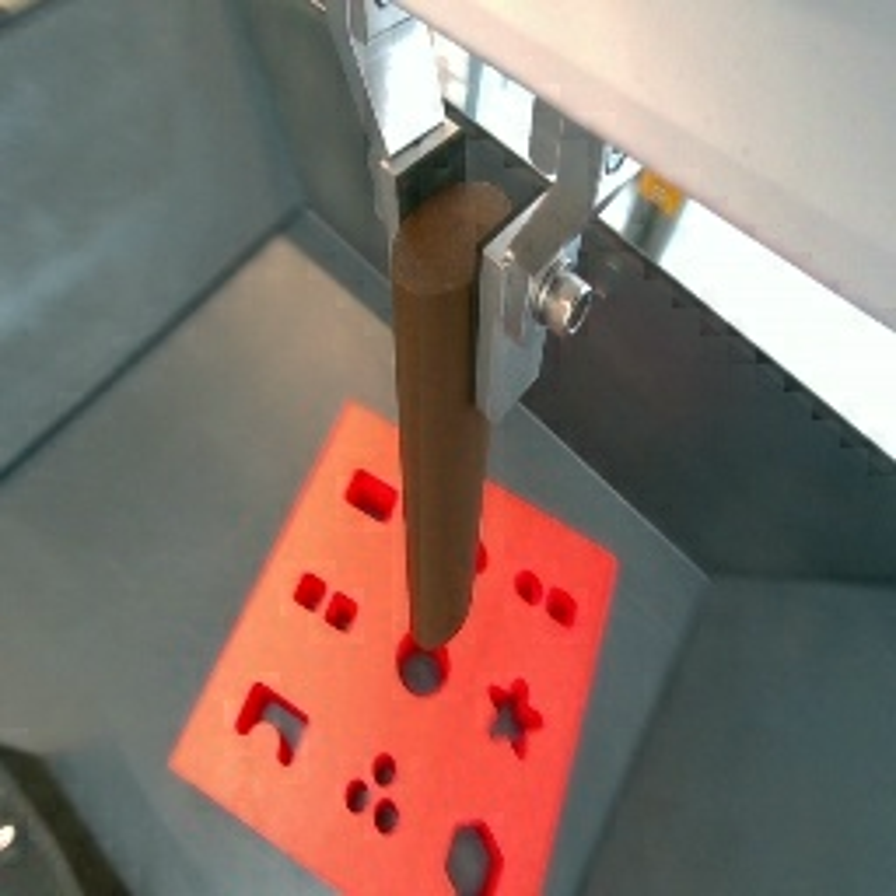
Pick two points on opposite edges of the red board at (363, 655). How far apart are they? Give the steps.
Real size ~ 23.2 cm
Edge pixels: (249, 598), (571, 760)
Size in pixels = sqrt((571 - 249)**2 + (760 - 598)**2) = 360 px
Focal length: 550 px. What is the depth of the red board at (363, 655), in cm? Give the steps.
Depth = focal length * real size / size in pixels = 550 * 23.2 / 360 = 35.4 cm
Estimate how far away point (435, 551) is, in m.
0.185
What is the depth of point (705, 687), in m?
0.407
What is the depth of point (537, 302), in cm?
11.7
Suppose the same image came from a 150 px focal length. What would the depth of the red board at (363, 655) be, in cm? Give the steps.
Depth = focal length * real size / size in pixels = 150 * 23.2 / 360 = 9.7 cm
